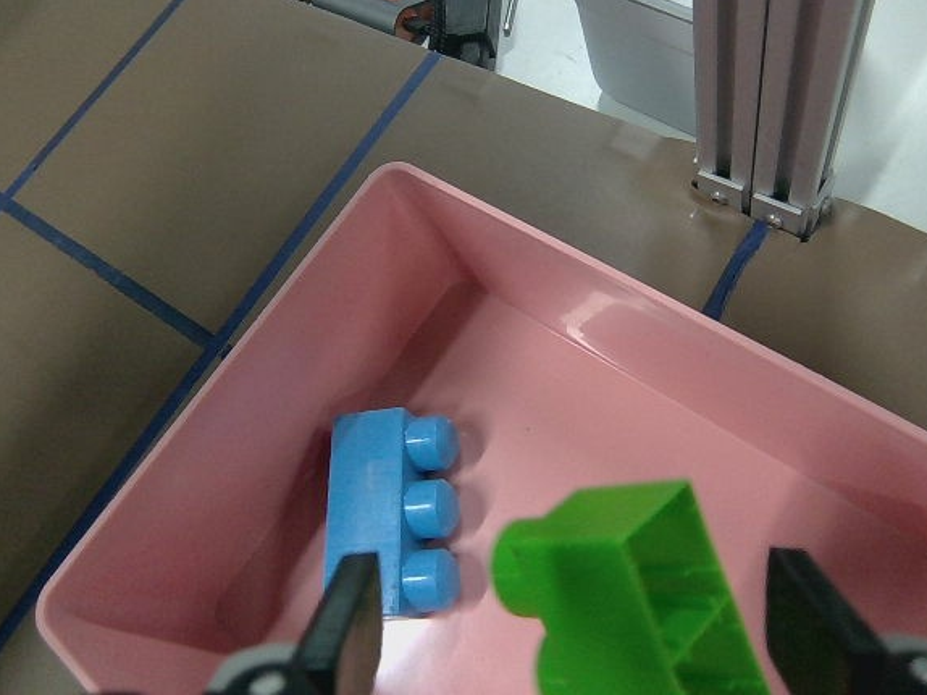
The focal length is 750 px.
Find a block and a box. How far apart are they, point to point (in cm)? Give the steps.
Block: pixel (388, 501), depth ≈ 35.0 cm
Box: pixel (574, 379), depth ≈ 38.8 cm
Offset in the image plane ≈ 10.4 cm
Depth offset = 38.8 - 35.0 = 3.8 cm
Straight-line distance = √(offset in the image plane² + depth offset²) = √(10.4² + 3.8²) = 11.1 cm
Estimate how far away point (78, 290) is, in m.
0.498
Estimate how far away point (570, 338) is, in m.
0.393
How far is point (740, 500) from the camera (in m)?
0.345
